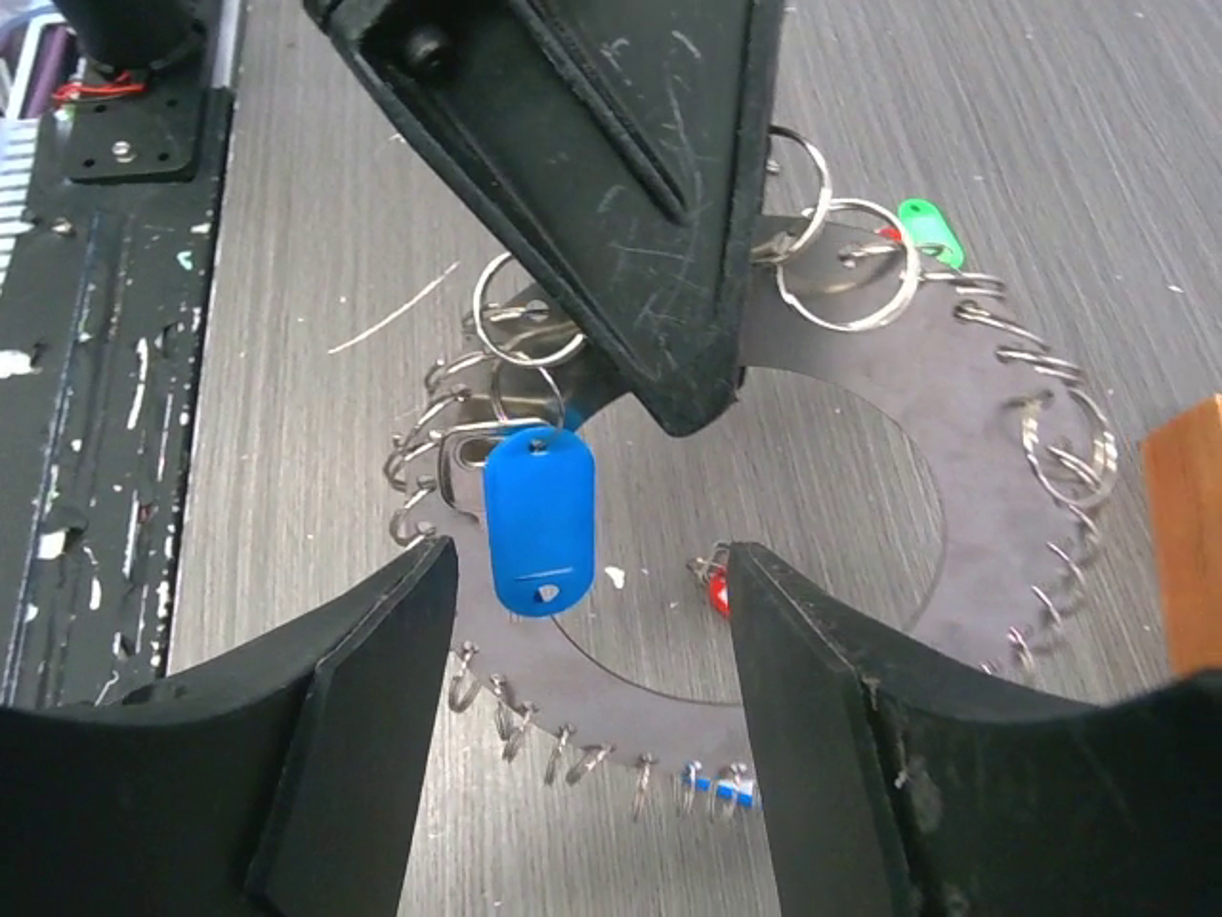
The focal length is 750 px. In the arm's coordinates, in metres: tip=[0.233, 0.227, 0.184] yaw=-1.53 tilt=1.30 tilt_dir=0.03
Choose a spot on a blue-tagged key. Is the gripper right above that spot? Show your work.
Blue-tagged key: pixel (541, 469)
Spot straight below the gripper: (589, 556)
Gap right in the image ≈ -0.010 m
Gap up in the image ≈ 0.010 m
Image right, in the arm's axes = (cos(yaw), sin(yaw)) = (cos(-1.53), sin(-1.53)) = (0.041, -0.999)
Image up, in the arm's axes = (-sin(yaw), cos(yaw)) = (0.999, 0.041)
Move = gap right × image right + gap up × image up = -0.010 × (0.041, -0.999) + 0.010 × (0.999, 0.041) = (0.010, 0.010) m
New position = tip + move = (0.233, 0.227) + (0.010, 0.010) = (0.243, 0.237) m
Length of the move = √(0.010² + 0.010²) = 0.014 m
Lined up (within 0.02 m)? 0.014 < 0.02, so yes
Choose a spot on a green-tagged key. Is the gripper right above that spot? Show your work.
Green-tagged key: pixel (923, 218)
Spot straight below the gripper: (589, 556)
Gap right in the image ≈ 0.178 m
Gap up in the image ≈ 0.234 m
Image right, in the arm's axes = (cos(yaw), sin(yaw)) = (cos(-1.53), sin(-1.53)) = (0.041, -0.999)
Image up, in the arm's axes = (-sin(yaw), cos(yaw)) = (0.999, 0.041)
Move = gap right × image right + gap up × image up = 0.178 × (0.041, -0.999) + 0.234 × (0.999, 0.041) = (0.241, -0.168) m
New position = tip + move = (0.233, 0.227) + (0.241, -0.168) = (0.474, 0.059) m
Length of the move = √(0.241² + (-0.168)²) = 0.294 m
Lined up (within 0.02 m)? 0.294 ≥ 0.02, so no
